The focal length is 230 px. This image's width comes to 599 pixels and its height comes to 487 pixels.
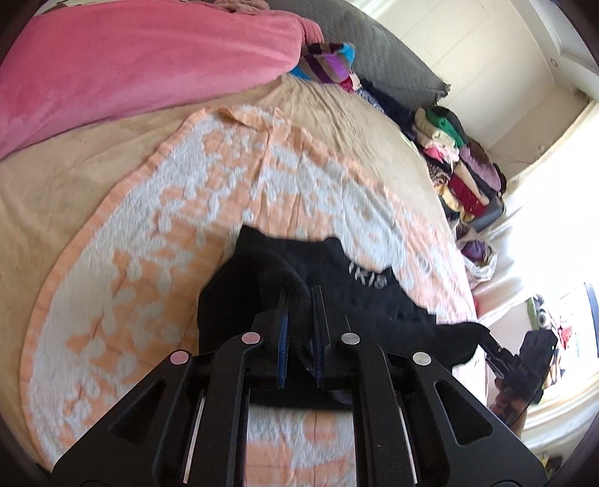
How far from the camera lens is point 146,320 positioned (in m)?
0.167

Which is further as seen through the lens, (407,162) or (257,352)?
(407,162)

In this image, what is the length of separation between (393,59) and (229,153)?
6.026 ft

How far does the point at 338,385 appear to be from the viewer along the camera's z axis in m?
0.064

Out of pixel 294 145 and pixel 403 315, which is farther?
pixel 294 145

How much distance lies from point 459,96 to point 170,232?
8.367 ft

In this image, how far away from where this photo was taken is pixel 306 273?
27.6 centimetres

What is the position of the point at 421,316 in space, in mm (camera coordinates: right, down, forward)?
(228, 144, 369)

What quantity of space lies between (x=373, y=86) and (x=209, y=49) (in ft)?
5.302

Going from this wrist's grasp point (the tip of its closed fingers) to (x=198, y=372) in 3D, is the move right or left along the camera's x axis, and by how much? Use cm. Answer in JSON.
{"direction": "left", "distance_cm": 3.4}

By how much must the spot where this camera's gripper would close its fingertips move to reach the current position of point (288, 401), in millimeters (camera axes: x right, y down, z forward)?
(-10, 122, 52)

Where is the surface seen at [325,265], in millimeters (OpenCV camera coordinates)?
(35, 34, 301)

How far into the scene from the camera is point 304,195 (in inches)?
15.07

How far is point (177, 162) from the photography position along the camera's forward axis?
273mm

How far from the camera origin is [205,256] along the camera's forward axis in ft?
0.765

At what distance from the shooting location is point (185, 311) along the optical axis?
0.633 ft

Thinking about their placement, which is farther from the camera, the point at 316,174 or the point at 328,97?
the point at 328,97

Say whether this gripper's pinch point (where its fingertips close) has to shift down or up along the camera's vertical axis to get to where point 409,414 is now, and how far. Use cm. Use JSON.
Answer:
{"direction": "down", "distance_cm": 2.3}

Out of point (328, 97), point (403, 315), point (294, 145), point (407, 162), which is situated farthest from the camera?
point (407, 162)

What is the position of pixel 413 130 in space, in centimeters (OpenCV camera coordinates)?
(90.4, -86.2, 152.2)

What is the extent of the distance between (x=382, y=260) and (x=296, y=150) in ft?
0.921

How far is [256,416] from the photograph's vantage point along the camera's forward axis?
17.1 cm

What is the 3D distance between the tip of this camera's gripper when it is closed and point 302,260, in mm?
152

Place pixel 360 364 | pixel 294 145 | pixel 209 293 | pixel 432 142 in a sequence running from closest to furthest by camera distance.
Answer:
pixel 360 364 → pixel 209 293 → pixel 294 145 → pixel 432 142

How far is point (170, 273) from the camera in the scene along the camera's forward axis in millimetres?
203

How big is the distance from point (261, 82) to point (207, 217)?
480 mm

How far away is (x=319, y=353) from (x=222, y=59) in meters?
0.516
